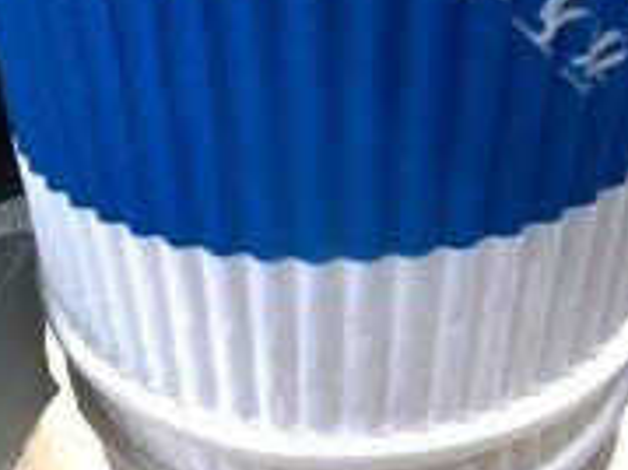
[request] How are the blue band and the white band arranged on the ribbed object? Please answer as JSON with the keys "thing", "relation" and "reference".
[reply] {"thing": "blue band", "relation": "above", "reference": "white band"}
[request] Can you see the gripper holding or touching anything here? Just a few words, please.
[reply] No gripper is visible.
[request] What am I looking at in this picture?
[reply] It's a close-up of a ribbed, cup-like object with a blue upper part bearing some white markings and a white lower part, sitting at a rounded white rim with more ribbed white material below it.
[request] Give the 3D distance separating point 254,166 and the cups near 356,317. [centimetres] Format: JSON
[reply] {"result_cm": 1.3}
